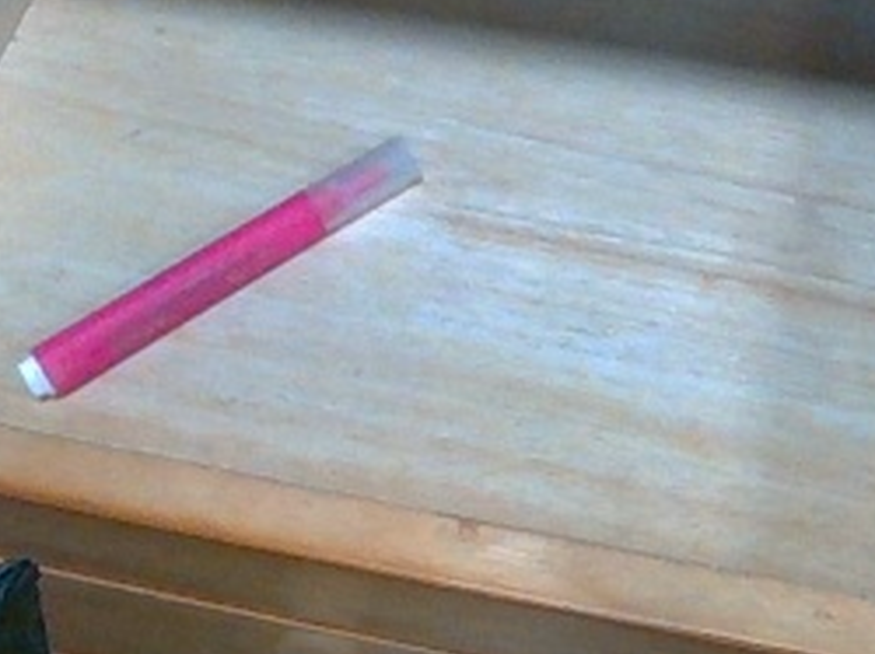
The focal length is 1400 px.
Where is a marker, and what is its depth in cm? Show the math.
Pixel: (222, 271)
Opposite edges: (25, 387), (410, 156)
Apparent size = sqrt((410 - 25)**2 + (387 - 156)**2) = 449 px
Actual size ~ 12.9 cm
Distance from the camera = focal length * actual size / apparent size = 1400 * 12.9 / 449 = 40.2 cm
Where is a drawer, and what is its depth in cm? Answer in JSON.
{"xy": [411, 554], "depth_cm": 25.1}
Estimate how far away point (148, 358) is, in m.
0.395
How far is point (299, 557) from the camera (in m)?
0.256
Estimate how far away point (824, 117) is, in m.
0.439
